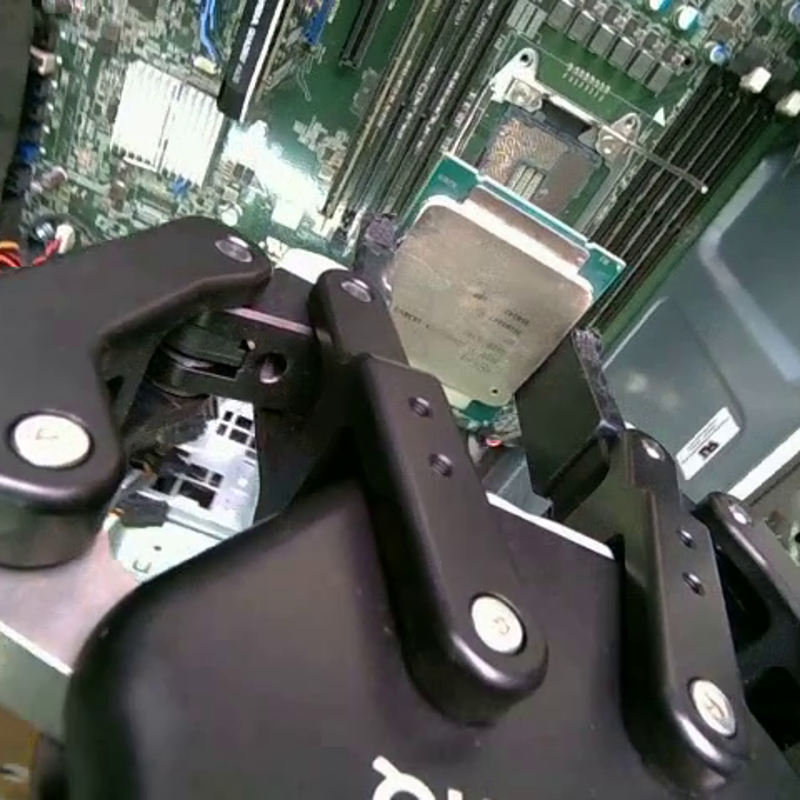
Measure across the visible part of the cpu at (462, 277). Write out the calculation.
Actual size ≈ 4.3 cm
Endpoints: (398, 237), (560, 340)
Size in pixels = √((560 - 398)² + (340 - 237)²) = 192 px
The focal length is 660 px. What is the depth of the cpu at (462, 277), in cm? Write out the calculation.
Depth = focal length × actual size / size in pixels = 660 × 4.3 / 192 = 14.8 cm
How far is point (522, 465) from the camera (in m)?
0.409
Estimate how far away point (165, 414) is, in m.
0.098
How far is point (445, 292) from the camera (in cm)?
14.2
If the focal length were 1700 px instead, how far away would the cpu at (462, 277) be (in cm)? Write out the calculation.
Depth = focal length × actual size / size in pixels = 1700 × 4.3 / 192 = 38.1 cm
